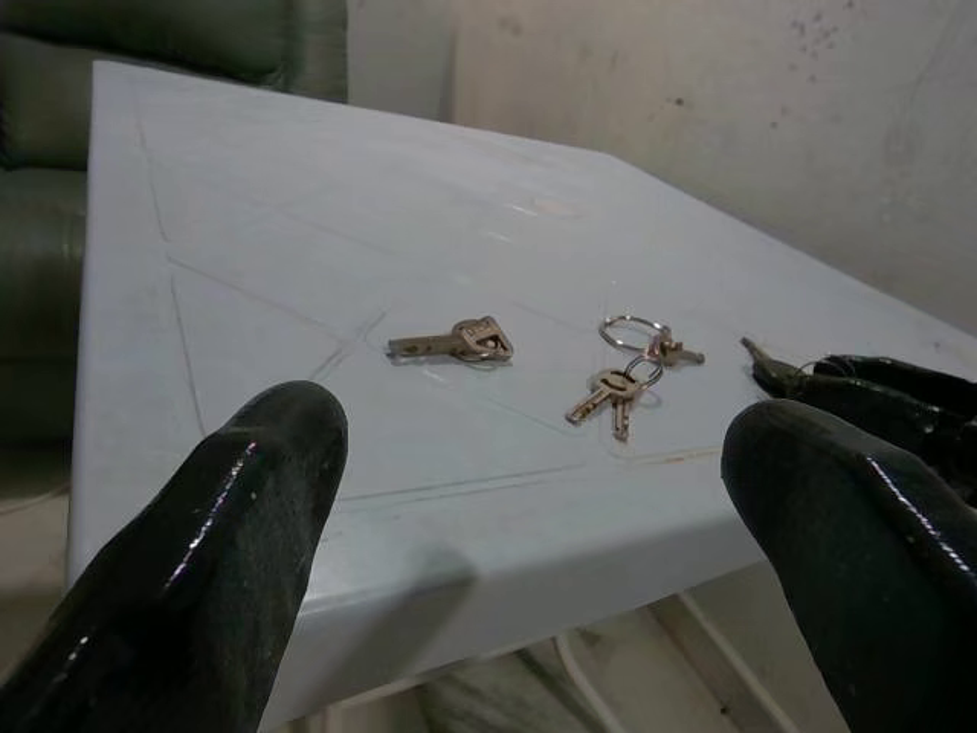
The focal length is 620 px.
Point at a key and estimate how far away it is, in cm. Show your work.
Pixel: (477, 339)
Endpoints: (405, 338), (507, 338)
Size in pixels = 507 - 405 = 102 px
Real size ≈ 5.0 cm
Distance from the camera = focal length · real size / size in pixels = 620 · 5.0 / 102 = 30.4 cm
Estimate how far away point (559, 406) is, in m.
0.27
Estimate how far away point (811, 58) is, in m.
0.93
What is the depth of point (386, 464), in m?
0.20
